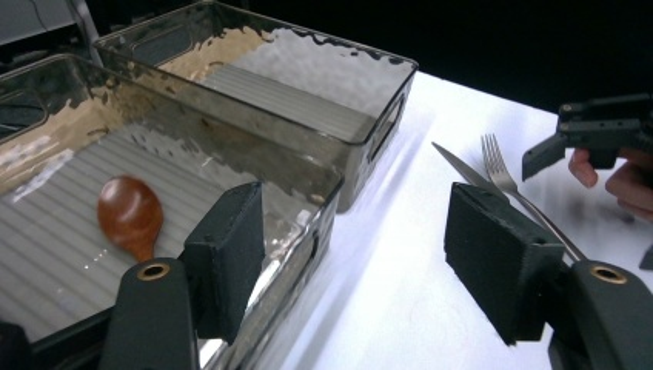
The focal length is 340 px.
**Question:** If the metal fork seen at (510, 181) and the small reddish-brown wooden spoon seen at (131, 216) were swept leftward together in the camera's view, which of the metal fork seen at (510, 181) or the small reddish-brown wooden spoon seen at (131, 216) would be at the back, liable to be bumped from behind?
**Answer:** the metal fork

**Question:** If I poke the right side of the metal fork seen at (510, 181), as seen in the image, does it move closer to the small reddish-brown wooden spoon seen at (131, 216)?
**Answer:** yes

